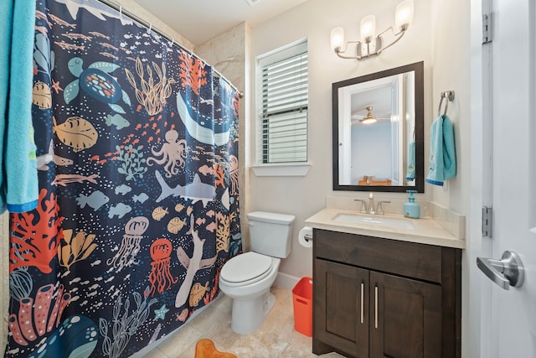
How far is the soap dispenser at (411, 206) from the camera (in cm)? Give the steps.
Endpoints: (411, 189), (411, 218)
True span ≈ 18.6 cm
Span in the image = 218 - 189 = 29 px
Focal length ≈ 190 px
Distance = focal length * true span / span in the image = 190 * 18.6 / 29 = 121.9 cm
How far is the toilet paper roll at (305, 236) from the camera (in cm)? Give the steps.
Endpoints: (306, 226), (306, 247)
True span ≈ 14.8 cm
Span in the image = 247 - 226 = 21 px
Distance = focal length * true span / span in the image = 190 * 14.8 / 21 = 133.9 cm
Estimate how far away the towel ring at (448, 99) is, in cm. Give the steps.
Endpoints: (448, 90), (444, 114)
True span ≈ 12.6 cm
Span in the image = sqrt((448 - 444)^2 + (114 - 90)^2) = 24 px
Distance = focal length * true span / span in the image = 190 * 12.6 / 24 = 99.8 cm
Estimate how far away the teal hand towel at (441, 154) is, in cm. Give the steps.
Endpoints: (446, 114), (439, 186)
True span ≈ 35.4 cm
Span in the image = sqrt((446 - 439)^2 + (186 - 114)^2) = 72 px
Distance = focal length * true span / span in the image = 190 * 35.4 / 72 = 93.4 cm
